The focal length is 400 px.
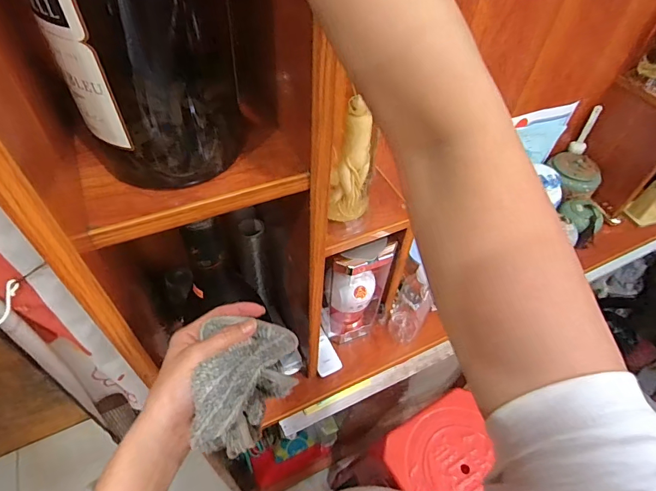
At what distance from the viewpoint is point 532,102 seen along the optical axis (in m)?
0.88

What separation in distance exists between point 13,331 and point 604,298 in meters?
1.64

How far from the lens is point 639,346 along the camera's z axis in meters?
1.34

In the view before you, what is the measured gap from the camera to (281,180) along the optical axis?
380mm

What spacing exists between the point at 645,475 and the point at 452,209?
0.13m

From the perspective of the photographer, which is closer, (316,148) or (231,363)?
(231,363)

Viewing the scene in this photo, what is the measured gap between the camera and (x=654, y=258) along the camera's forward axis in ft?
4.11

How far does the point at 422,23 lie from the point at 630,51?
98.0 cm

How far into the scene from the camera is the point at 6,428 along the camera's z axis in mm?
1150

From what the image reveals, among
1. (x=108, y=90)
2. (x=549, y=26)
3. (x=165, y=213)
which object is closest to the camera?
(x=108, y=90)

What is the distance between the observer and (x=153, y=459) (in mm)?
297

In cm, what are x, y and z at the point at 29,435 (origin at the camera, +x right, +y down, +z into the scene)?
(-90.8, 57.8, 119.7)

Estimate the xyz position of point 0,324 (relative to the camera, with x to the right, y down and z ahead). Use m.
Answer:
(-0.507, 0.123, 0.609)

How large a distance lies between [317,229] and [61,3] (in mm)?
282

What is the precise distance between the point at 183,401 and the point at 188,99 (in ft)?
0.81

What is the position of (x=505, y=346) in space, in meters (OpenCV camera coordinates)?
(0.081, 0.046, 0.185)

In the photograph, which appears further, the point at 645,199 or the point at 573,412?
the point at 645,199

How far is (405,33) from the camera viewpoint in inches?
7.47

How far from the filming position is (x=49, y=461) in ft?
4.34

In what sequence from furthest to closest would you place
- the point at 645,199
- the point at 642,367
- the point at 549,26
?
the point at 642,367, the point at 645,199, the point at 549,26

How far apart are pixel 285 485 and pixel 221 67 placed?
1206 mm

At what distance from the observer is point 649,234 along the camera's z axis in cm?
105.9

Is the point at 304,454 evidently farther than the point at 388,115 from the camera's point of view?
Yes
